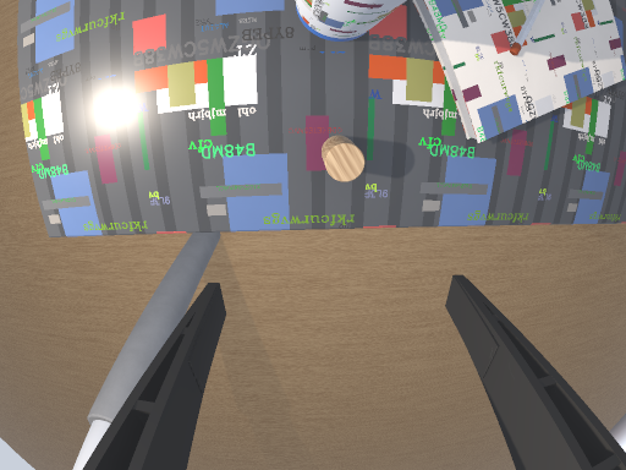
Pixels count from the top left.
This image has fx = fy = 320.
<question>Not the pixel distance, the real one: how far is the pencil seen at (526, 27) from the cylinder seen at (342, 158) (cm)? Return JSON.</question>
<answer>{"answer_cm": 18.0}</answer>
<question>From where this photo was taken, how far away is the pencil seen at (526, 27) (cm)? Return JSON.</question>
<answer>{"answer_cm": 16.6}</answer>
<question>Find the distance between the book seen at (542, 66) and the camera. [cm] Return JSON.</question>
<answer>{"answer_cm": 18.4}</answer>
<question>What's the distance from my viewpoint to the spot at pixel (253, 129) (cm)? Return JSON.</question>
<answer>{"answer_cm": 22.2}</answer>
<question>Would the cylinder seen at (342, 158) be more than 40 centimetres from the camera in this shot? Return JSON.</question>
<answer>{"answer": false}</answer>
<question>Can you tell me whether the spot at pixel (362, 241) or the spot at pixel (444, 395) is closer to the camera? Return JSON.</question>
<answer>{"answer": "spot at pixel (362, 241)"}</answer>
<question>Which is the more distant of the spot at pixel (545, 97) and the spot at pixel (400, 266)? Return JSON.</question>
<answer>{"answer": "spot at pixel (400, 266)"}</answer>
